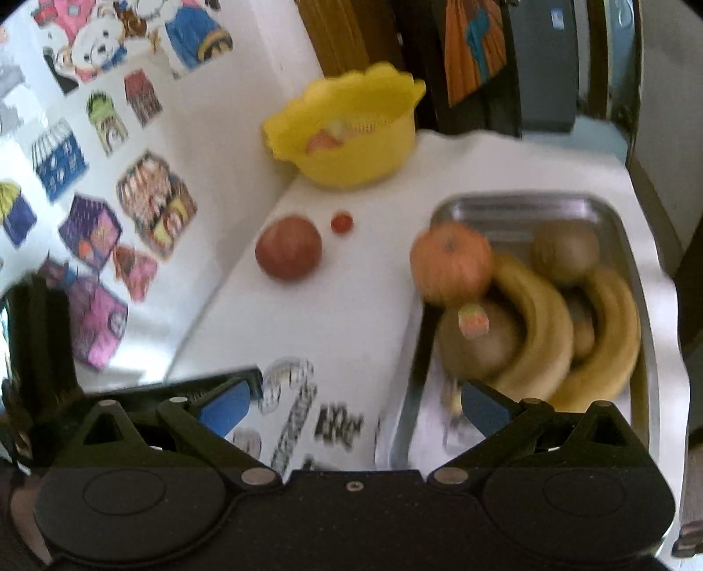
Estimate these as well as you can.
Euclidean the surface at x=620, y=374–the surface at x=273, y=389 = 27 cm
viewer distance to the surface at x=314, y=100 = 43 cm
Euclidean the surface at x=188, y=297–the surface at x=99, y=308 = 11 cm
